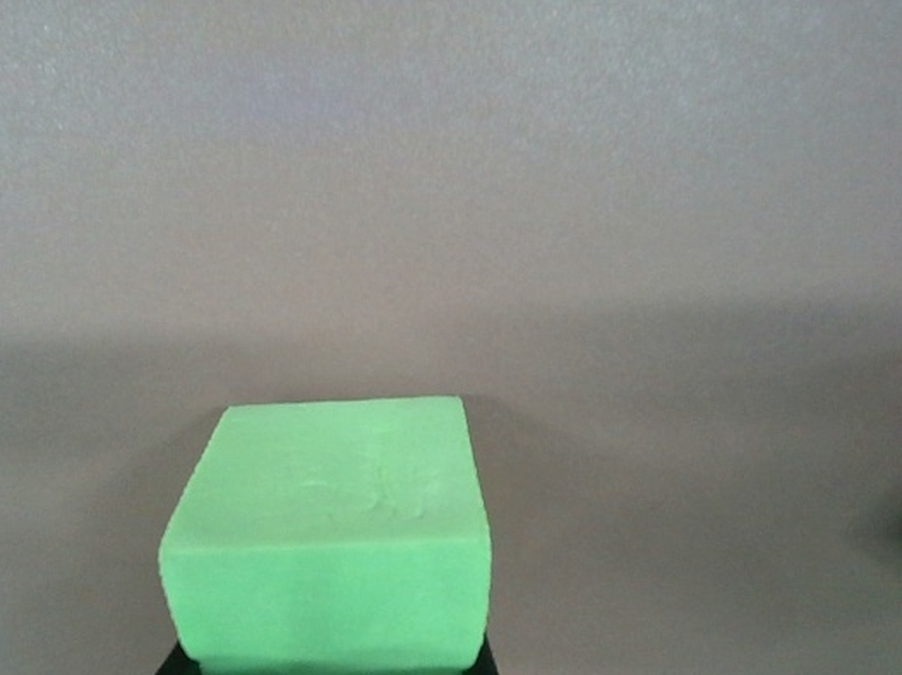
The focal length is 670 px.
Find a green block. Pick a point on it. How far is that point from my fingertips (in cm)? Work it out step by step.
Where the fingertips would meet: at (337, 669), depth ≈ 16.4 cm
Green block: at (326, 557), depth ≈ 11.2 cm
Ahead = object depth − fingertip depth = 11.2 − 16.4 = -5.2 cm
Right of the fingertips ≈ 0.1 cm
Down from the fingertips ≈ -3.9 cm
Distance = √(ahead² + right² + down²) = √((-5.2)² + 0.1² + (-3.9)²) = 6.5 cm
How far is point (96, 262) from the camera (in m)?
0.16
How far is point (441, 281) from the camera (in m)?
0.16
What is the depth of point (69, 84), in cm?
15.0
